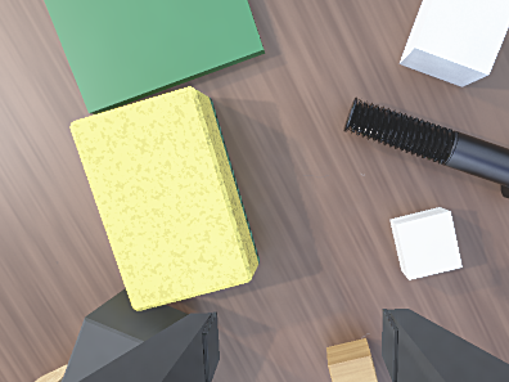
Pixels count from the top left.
### What is the two-direction offset between the gripper axis and the sponge seen at [167, 197]? No need to be exact.
You'd go 67 mm to the left and 31 mm up.

### Tell me whether the tile seen at [140, 1] is left or right of the end effector.
Looks like left.

### So if I just push forward from here, do I pass within 37 mm of the cube seen at [352, 372]? Return a boolean.
false

### Gripper frame: the tile seen at [140, 1]'s up/down offset from the tool axis? No need to be exact.
Roughly 134 mm up.

### how far forward must the claw go to be level with the tile seen at [140, 1]
No need to be exact.
About 130 mm.

### Does reaching the cube seen at [459, 27] mean moving the hand left or right?
Right for the cube seen at [459, 27].

### How far is the bolt from the end of the gripper fingers? No need to be exact.
About 147 mm from the bolt.

### How much should the hand move up or down, in its own frame, to line up with the block seen at [426, 243]? No need to be exact.
Shift 4 mm up to line up.

